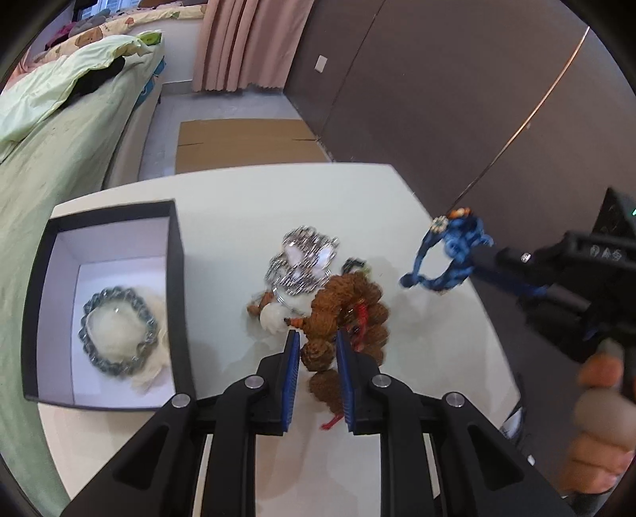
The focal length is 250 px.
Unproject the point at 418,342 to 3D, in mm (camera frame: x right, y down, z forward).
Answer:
(88, 62, 196)

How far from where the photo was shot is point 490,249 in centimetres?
13.2

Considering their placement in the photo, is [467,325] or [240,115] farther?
[240,115]

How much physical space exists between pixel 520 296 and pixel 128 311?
27.2 cm

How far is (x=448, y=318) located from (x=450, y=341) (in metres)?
0.02

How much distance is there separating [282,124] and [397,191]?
3.690ft

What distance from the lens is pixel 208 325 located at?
0.502ft

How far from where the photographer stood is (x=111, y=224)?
0.373 feet

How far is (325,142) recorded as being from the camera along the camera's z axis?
1072 mm

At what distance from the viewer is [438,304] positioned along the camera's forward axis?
0.22m

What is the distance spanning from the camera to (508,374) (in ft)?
0.68

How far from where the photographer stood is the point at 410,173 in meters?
0.70

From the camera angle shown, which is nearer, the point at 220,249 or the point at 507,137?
the point at 220,249

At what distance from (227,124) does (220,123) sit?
0.133 ft

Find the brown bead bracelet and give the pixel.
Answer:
(342, 302)

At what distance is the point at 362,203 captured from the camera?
26.3cm

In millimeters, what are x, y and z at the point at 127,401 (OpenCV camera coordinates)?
(-123, 83, 104)

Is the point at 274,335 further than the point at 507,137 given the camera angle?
No

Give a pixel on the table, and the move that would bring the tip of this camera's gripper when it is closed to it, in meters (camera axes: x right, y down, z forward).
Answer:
[239,222], offset (-0.068, -0.078, 0.072)

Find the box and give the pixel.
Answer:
(175, 278)
